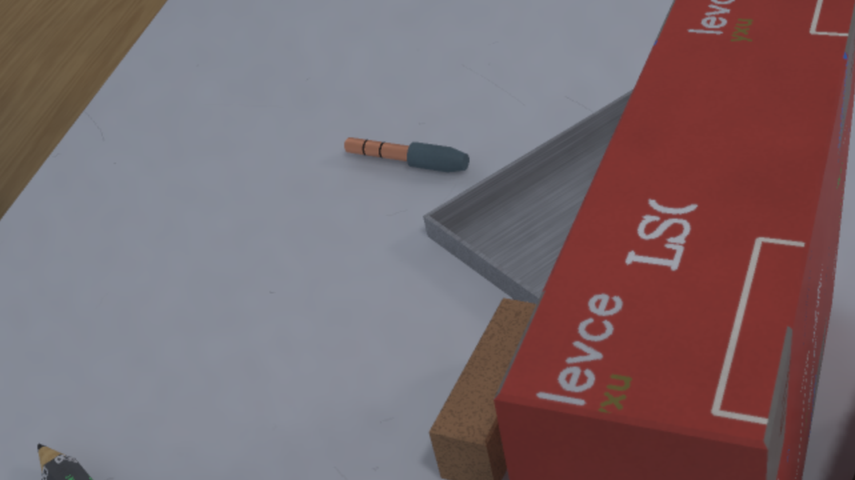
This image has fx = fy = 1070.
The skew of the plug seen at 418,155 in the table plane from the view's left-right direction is 26°.
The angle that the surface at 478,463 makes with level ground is 90°.
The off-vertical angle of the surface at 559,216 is 90°.
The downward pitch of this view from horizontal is 39°.
